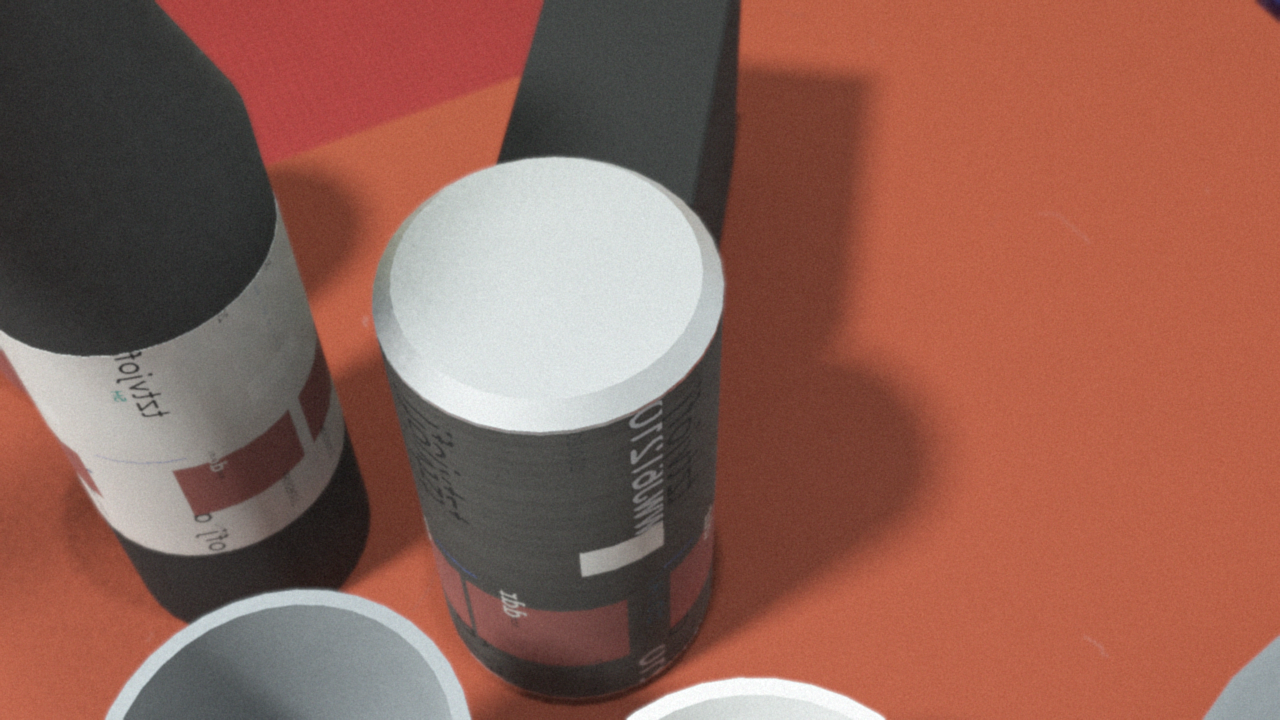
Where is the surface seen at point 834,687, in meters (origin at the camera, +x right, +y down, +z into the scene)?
(0.046, 0.078, 0.360)

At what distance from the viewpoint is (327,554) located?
14.34 inches

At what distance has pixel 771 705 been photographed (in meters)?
0.271

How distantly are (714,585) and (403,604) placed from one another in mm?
78

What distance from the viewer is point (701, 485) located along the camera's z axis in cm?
31.1

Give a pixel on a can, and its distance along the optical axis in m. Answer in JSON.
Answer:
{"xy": [560, 415], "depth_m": 0.263}

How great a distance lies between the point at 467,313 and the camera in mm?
274

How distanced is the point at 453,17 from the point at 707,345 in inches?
66.71

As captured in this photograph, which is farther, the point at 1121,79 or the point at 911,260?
the point at 1121,79

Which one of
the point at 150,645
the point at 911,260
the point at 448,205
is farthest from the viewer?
the point at 911,260

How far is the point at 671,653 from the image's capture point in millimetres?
356

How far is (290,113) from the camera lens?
1799mm

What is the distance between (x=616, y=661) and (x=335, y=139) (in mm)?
1509

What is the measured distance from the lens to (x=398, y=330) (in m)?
0.273

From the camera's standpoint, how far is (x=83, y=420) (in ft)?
0.977

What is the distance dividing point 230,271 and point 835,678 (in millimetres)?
174

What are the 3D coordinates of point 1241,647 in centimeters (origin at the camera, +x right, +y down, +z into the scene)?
(14.5, 6.9, 36.4)

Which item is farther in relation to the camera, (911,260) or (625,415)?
(911,260)
